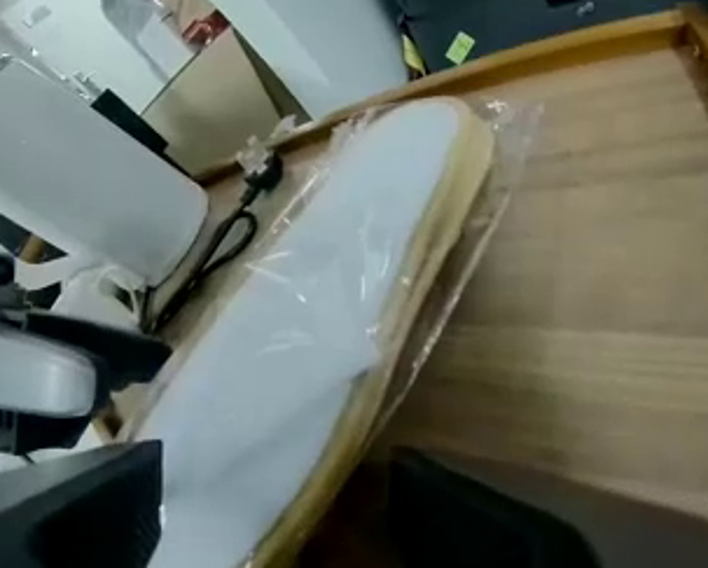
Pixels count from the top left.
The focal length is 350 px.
The point at column 1, row 216 is how far from the camera?
a. 71 centimeters
b. 35 centimeters
b
The point at column 363, row 470 is how far from the camera?
a. 6 centimeters
b. 3 centimeters
c. 12 centimeters
d. 2 centimeters
c
The point at column 230, row 59 is how far from the camera?
a. 59 centimeters
b. 40 centimeters
c. 88 centimeters
a
The point at column 536, row 188 is how far from the camera?
a. 23 centimeters
b. 14 centimeters
b
The point at column 428, row 47 is how far from the camera?
a. 194 centimeters
b. 62 centimeters
c. 109 centimeters
b
The point at column 529, row 15 is how far from the camera?
a. 73 centimeters
b. 47 centimeters
b
Range to the point at column 344, row 19?
a. 64 centimeters
b. 94 centimeters
c. 43 centimeters
d. 29 centimeters
a
